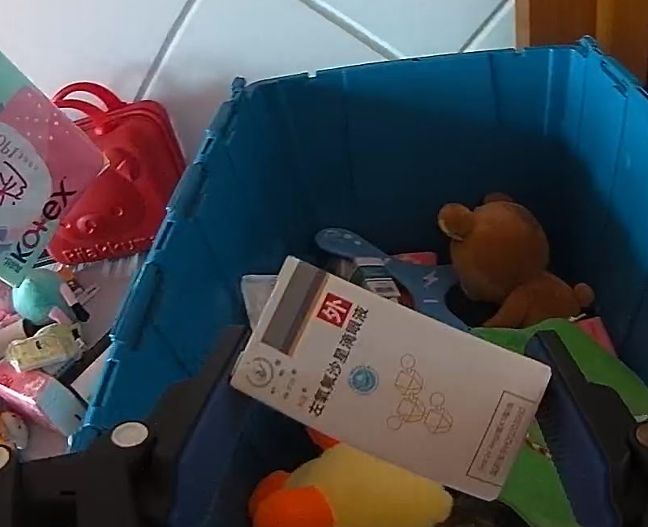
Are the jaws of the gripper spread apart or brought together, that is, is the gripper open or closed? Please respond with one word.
Open
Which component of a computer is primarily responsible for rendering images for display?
The graphics processing unit (GPU)
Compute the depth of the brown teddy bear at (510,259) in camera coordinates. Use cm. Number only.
49.9
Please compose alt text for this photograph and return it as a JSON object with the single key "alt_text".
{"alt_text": "A white box with Chinese text between black gripper jaws above a blue bin containing soft toys and other items, with a red case and assorted small items beside the bin."}
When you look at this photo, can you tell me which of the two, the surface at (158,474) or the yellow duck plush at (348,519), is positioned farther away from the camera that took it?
yellow duck plush at (348,519)
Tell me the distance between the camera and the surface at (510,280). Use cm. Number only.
50.2
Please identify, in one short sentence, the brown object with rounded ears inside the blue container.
It is a plush teddy bear.
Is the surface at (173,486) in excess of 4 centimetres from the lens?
Yes
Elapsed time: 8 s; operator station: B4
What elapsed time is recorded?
8 seconds
